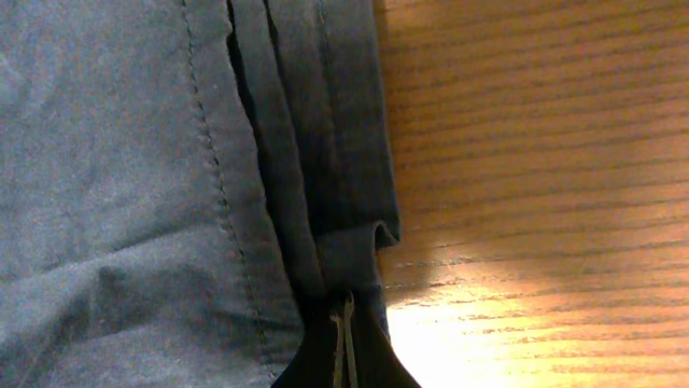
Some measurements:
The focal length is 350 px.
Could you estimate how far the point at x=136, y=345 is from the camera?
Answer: About 10.5 cm
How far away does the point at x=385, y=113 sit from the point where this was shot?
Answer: About 8.1 cm
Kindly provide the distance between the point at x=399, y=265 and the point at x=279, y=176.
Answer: About 3.9 cm
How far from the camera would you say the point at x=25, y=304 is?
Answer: About 10.8 cm
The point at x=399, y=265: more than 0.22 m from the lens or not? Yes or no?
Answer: No
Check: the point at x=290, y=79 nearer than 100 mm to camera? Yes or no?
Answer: Yes
